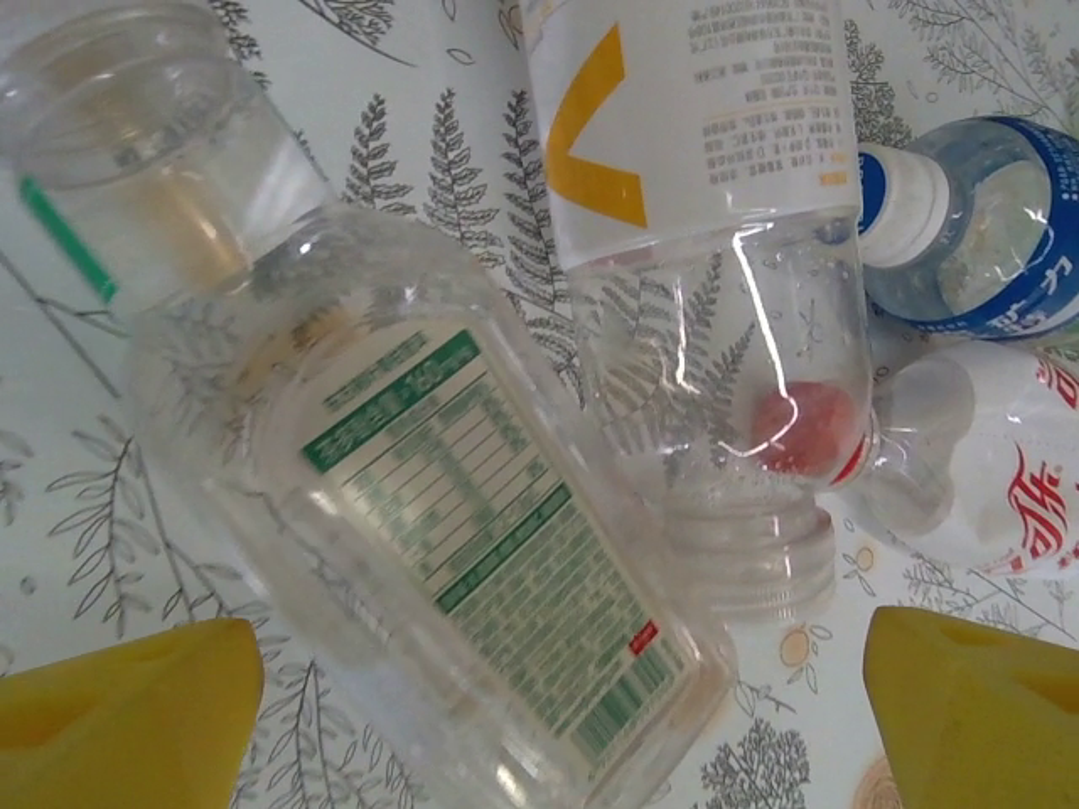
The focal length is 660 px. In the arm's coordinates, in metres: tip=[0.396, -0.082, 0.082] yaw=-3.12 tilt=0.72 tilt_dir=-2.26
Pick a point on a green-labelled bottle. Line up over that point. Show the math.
Green-labelled bottle: pixel (457, 508)
Spot straight below the gripper: (537, 635)
Gap right in the picture ≈ -0.014 m
Gap up in the picture ≈ 0.019 m
Picture right, in the arm's axes = (cos(yaw), sin(yaw)) = (cos(-3.12), sin(-3.12)) = (-1.000, -0.022)
Picture up, in the arm's axes = (-sin(yaw), cos(yaw)) = (0.022, -1.000)
Move = gap right × picture right + gap up × picture up = -0.014 × (-1.000, -0.022) + 0.019 × (0.022, -1.000) = (0.014, -0.019) m
New position = tip + move = (0.396, -0.082) + (0.014, -0.019) = (0.410, -0.101) m
Length of the move = √(0.014² + (-0.019)²) = 0.024 m
Already lined up (within 0.02 m)? 0.024 ≥ 0.02, so no
